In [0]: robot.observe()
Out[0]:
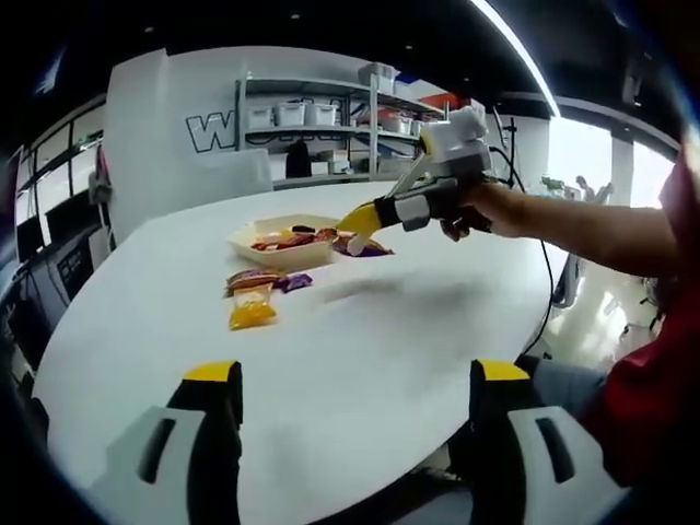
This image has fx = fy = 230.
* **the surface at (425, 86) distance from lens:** 308.4 cm
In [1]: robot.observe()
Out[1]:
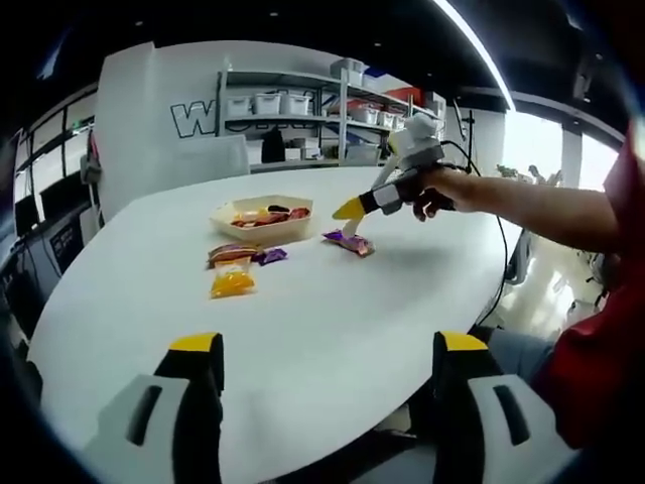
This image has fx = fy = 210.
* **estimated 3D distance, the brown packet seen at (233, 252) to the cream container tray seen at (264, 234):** 6.6 cm
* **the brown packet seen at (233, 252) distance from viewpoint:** 28.1 cm
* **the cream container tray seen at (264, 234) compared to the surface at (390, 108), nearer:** the cream container tray seen at (264, 234)
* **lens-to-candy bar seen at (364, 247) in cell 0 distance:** 26.6 cm
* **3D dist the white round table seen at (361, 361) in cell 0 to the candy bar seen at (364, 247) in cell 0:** 12.9 cm
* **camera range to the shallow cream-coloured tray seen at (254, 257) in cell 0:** 33.5 cm
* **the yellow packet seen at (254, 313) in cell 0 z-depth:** 22.3 cm
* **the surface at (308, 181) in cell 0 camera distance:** 235.3 cm
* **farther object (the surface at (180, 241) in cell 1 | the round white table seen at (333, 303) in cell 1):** the surface at (180, 241) in cell 1
